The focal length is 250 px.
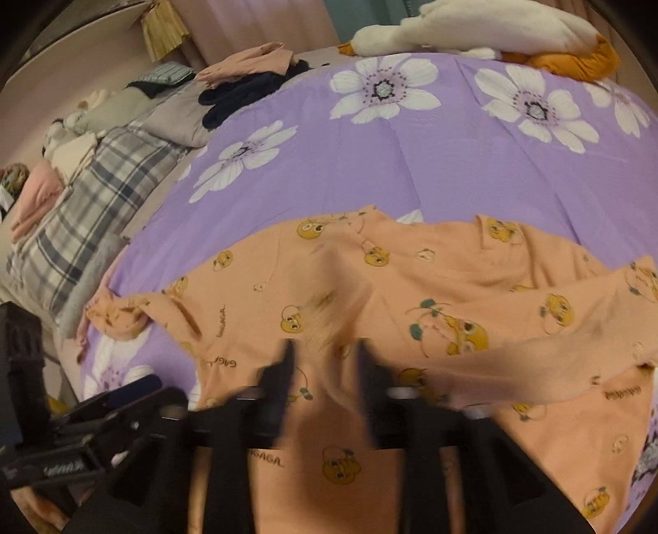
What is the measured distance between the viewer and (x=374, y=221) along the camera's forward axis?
19.8 cm

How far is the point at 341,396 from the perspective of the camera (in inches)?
5.79

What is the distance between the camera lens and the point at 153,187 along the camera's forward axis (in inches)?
24.67

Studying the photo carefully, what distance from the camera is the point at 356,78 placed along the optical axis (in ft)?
1.328

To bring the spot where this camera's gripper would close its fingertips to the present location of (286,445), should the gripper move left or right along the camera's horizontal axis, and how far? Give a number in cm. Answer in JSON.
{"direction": "left", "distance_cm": 2.8}

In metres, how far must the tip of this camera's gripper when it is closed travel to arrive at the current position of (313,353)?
0.045

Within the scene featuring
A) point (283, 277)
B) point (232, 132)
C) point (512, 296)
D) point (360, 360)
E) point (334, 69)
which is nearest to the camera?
point (360, 360)

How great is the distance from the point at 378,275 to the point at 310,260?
0.064 meters

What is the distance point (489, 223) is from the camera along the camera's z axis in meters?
0.173

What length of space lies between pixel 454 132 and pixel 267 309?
12.97 inches

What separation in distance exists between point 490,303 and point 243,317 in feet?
0.628

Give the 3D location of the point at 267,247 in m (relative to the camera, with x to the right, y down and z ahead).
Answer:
(-0.062, -0.035, 0.249)

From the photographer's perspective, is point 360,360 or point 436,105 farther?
point 436,105

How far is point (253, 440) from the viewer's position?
0.225 feet

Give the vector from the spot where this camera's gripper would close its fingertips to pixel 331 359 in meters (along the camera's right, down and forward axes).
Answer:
(0.001, 0.015, 0.034)

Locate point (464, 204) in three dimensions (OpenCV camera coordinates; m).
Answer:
(0.126, -0.072, 0.203)

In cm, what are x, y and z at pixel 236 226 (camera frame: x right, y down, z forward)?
(-11.9, -7.1, 30.7)

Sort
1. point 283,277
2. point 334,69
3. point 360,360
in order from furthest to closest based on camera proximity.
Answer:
1. point 334,69
2. point 283,277
3. point 360,360

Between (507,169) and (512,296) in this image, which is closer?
(512,296)

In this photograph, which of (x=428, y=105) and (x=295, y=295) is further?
(x=428, y=105)

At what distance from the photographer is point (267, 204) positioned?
0.310 metres

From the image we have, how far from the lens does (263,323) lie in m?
0.200

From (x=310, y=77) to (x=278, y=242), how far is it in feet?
1.635

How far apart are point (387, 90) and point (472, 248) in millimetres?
423

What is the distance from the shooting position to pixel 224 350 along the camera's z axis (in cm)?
18.9

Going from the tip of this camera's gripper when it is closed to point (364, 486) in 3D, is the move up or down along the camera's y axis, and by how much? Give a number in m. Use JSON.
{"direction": "down", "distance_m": 0.080}

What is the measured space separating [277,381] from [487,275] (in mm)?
146
